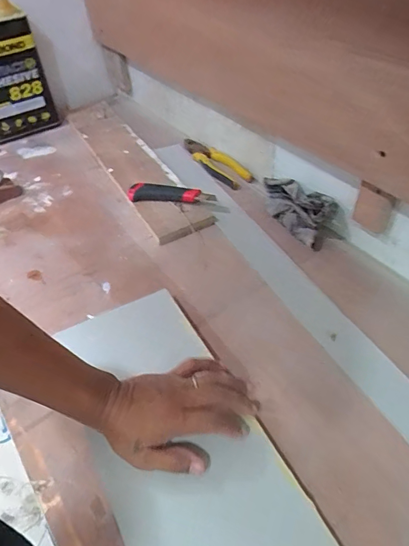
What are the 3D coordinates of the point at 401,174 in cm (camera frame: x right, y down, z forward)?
(25.1, -12.5, 50.7)

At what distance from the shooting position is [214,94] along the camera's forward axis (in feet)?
2.662

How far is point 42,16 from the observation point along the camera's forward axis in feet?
3.107

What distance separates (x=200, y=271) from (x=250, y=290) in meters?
0.092

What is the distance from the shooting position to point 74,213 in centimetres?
79.3

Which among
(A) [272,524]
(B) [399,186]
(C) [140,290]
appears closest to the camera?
(A) [272,524]

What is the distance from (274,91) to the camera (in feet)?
2.002

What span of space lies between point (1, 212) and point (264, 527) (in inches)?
28.09

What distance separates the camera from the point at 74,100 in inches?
42.62

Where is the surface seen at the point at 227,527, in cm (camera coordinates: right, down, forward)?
(2.3, 24.8, 38.8)

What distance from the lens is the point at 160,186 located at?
767 mm

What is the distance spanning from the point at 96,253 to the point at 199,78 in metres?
0.428

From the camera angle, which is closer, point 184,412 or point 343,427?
point 184,412

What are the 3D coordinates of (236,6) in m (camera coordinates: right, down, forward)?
(0.048, -0.402, 0.607)

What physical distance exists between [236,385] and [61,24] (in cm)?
97.6

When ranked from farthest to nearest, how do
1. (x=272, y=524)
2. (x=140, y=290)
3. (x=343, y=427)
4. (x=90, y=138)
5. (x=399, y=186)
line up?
(x=90, y=138) > (x=140, y=290) > (x=399, y=186) > (x=343, y=427) > (x=272, y=524)

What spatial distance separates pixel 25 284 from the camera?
2.154 feet

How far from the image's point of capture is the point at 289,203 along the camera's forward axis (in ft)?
2.301

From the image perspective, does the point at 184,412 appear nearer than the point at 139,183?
Yes

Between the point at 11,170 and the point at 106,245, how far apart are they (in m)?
0.370

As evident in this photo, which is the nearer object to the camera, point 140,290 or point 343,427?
point 343,427

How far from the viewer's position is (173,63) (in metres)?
0.888

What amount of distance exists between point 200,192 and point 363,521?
547 mm
